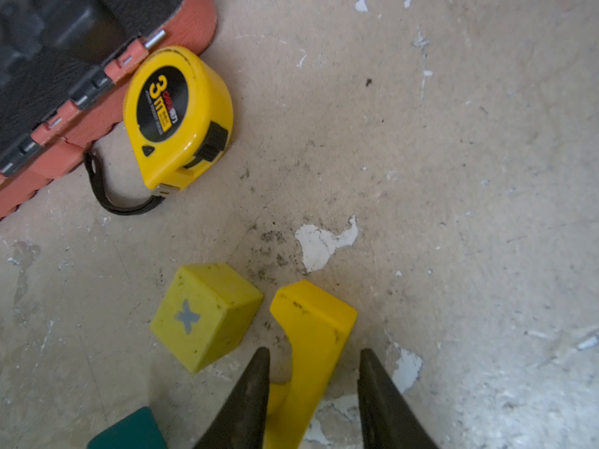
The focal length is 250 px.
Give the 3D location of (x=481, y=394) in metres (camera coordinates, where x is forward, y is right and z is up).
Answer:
(0.091, 0.068, -0.059)

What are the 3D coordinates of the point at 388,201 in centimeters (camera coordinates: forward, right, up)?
(10.8, 3.9, 0.9)

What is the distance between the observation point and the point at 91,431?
157 millimetres

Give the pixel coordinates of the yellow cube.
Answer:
(205, 315)

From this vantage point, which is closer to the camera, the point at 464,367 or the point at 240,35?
the point at 464,367

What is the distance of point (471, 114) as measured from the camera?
10.0 centimetres

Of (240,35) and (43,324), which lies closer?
(240,35)

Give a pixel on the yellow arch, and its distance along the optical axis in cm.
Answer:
(315, 318), 8.4 cm

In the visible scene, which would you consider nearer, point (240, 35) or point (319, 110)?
point (319, 110)

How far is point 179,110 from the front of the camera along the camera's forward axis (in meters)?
0.12

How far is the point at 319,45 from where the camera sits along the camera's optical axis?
0.416ft

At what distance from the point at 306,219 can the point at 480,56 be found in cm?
9.8

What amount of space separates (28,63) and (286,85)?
0.12 meters

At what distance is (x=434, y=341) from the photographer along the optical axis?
0.10 metres

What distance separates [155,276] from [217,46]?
130 millimetres

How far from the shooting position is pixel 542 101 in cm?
9.1

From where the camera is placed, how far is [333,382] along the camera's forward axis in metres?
0.11

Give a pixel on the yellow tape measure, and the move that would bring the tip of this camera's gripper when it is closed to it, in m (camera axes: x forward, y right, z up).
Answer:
[176, 116], offset (0.025, -0.062, 0.097)

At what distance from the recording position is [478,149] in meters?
0.10

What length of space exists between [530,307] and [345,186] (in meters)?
0.08
